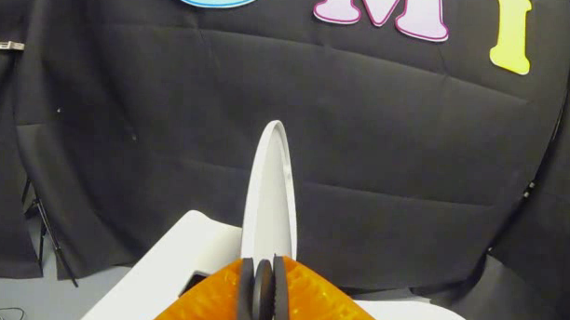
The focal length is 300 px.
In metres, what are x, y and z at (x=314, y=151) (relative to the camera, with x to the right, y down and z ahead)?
(0.071, -0.024, 0.730)

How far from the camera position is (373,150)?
2.378 feet

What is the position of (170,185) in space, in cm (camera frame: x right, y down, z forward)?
(-31.0, 8.4, 79.1)

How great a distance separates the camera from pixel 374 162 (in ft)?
2.41

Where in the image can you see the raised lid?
(269, 202)

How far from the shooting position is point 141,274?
0.30 metres

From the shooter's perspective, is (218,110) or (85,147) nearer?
(218,110)

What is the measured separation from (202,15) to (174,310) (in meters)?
0.73

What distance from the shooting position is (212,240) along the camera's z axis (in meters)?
0.43

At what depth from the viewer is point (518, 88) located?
26.09 inches

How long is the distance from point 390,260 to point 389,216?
0.631ft

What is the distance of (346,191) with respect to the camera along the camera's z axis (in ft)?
2.50

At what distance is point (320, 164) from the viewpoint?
0.74m

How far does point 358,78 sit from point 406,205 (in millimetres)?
404

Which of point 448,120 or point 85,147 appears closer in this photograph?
point 448,120

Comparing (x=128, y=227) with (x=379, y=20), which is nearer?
(x=379, y=20)

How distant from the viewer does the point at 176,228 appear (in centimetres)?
41.9

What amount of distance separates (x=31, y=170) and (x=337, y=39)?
41.02 inches
